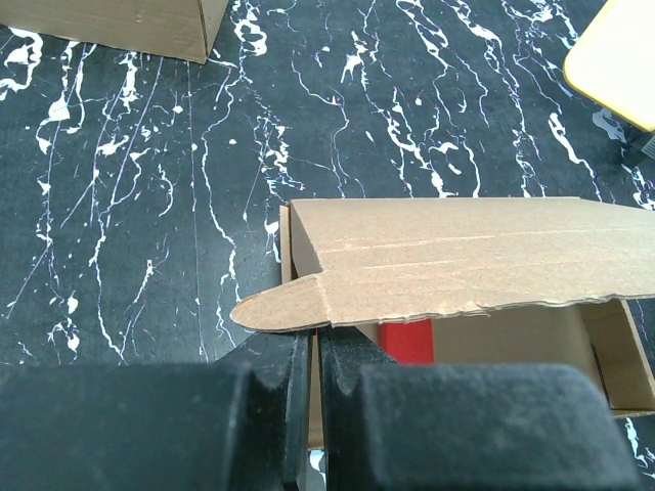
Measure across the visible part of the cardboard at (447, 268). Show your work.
Physical size ≈ 21.7 cm
Edge pixels: (281, 229), (628, 312)
Apparent size = sqrt((628 - 281)^2 + (312 - 229)^2) = 357 px
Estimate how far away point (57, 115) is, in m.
0.276
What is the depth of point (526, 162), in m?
0.317
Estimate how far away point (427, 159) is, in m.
0.305
